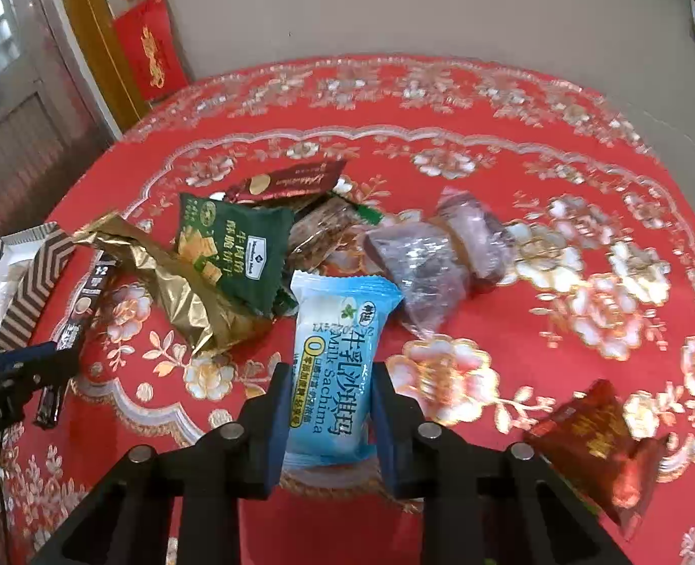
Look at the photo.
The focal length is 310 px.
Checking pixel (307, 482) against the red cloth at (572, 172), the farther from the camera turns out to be the red cloth at (572, 172).
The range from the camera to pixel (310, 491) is 10.7 cm.
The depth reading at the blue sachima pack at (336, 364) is 11.6 cm.
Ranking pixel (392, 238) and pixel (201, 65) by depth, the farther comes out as pixel (201, 65).
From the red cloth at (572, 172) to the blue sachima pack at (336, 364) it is 25.8 cm.
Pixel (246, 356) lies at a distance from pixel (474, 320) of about 11.5 cm.
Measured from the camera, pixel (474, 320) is 14.5 cm away.
